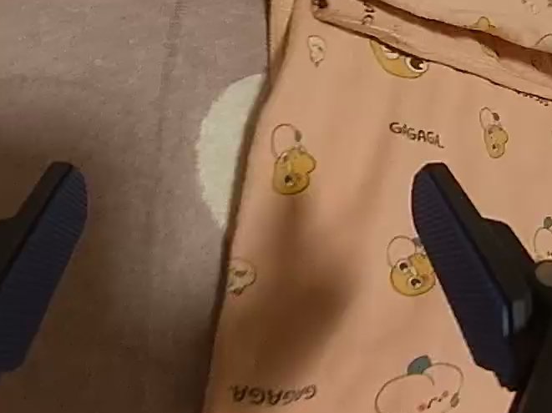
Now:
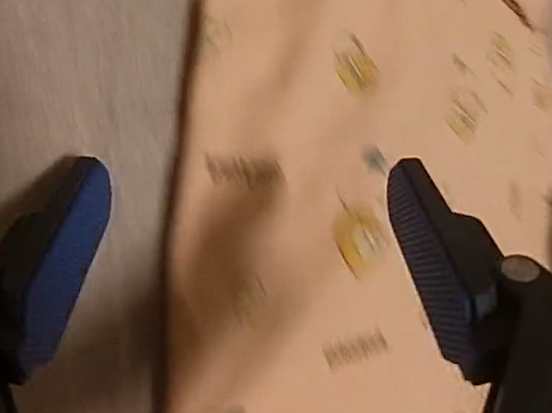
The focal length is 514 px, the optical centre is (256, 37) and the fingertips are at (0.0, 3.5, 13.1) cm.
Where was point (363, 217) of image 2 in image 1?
out of view
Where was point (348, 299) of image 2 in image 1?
out of view
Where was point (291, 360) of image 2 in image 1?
out of view
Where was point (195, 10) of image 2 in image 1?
[228, 252]
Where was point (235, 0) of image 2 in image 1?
[270, 235]
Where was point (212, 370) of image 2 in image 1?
out of view
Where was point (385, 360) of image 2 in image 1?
out of view
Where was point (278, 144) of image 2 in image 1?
[312, 368]
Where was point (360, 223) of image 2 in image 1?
out of view
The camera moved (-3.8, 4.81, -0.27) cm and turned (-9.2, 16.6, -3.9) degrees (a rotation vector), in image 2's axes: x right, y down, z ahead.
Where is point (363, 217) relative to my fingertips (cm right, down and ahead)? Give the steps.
In image 1: out of view, so can't triangulate
Depth ≈ 16.9 cm
Right of the camera ≈ 3.8 cm
Down from the camera ≈ 6.3 cm
From the fingertips = (right, down, depth) − fingertips = (3.8, 6.3, 16.9) − (0.0, 3.5, 13.1) = (3.8, 2.8, 3.8) cm
Is that point where the fingertips would close? no
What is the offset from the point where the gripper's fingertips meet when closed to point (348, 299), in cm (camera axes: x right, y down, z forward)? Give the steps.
In image 1: out of view, so can't triangulate
Depth ≈ 15.5 cm
Right of the camera ≈ 3.1 cm
Down from the camera ≈ 8.8 cm
From the fingertips = (right, down, depth) − fingertips = (3.1, 8.8, 15.5) − (0.0, 3.5, 13.1) = (3.1, 5.3, 2.4) cm
Is that point where the fingertips would close? no
